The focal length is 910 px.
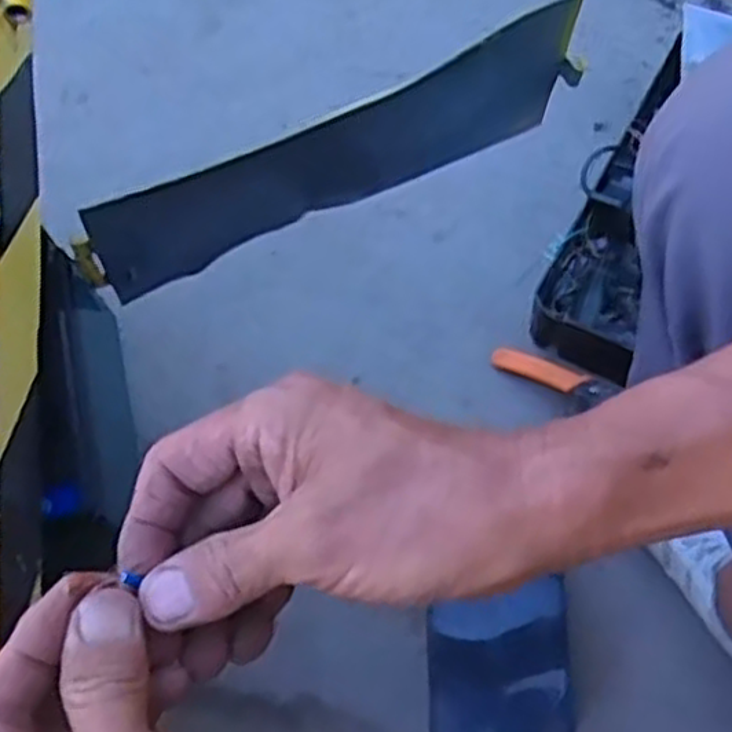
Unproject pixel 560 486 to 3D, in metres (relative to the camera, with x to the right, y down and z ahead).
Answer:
(0.058, 0.036, 0.270)

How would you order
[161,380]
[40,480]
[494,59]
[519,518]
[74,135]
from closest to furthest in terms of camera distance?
[519,518], [40,480], [494,59], [161,380], [74,135]

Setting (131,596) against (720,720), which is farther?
(720,720)

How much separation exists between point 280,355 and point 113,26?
41.4 cm

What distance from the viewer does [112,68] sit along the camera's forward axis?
0.943 meters

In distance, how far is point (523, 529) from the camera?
269mm

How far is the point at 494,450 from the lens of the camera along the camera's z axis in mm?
284

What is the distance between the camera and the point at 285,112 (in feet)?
3.009

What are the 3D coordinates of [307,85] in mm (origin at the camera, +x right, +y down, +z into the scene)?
(-59, -282, 925)

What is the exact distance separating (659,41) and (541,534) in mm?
774

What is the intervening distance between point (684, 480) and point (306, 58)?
2.489 feet

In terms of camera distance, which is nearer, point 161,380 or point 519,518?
point 519,518

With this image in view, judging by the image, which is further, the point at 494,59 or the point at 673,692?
the point at 673,692

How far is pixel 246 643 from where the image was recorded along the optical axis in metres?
0.324

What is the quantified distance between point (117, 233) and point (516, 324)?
1.358 ft

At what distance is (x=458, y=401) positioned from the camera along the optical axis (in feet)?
2.607

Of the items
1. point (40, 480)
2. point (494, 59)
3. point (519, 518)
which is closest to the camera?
point (519, 518)

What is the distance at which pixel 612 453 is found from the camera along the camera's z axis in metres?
0.275

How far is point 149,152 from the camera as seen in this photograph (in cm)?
92.0

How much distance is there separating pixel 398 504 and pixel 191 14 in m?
0.817

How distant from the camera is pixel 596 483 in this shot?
0.272 metres

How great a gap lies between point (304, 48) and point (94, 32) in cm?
22.1

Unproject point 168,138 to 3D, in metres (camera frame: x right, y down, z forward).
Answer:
(-0.198, -0.228, 0.924)
